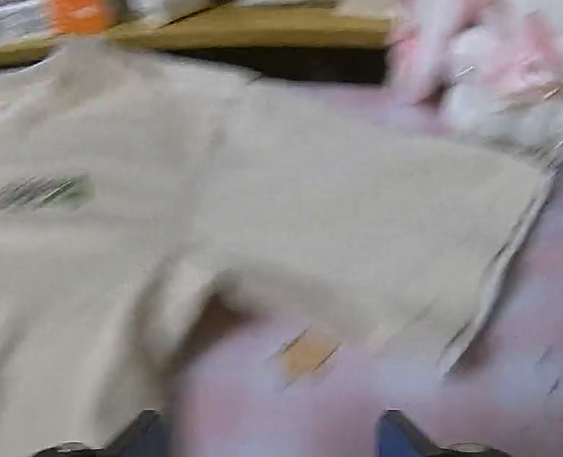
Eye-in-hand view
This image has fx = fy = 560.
From the lens, the spot at (46, 304) is about 11 inches away.
The camera sees the spot at (446, 130) at a depth of 14 inches.
The depth of the spot at (330, 291) is 10 inches.
From where the picture was taken, the spot at (28, 384) is about 9 inches away.
Taking depth into account, the spot at (330, 291) and the spot at (106, 250) are 5 inches apart.
The spot at (28, 384) and the spot at (223, 272) are 4 inches apart.
The spot at (223, 272) is at a depth of 11 inches.
The distance of the spot at (446, 130) from the spot at (540, 96) is about 3 inches.
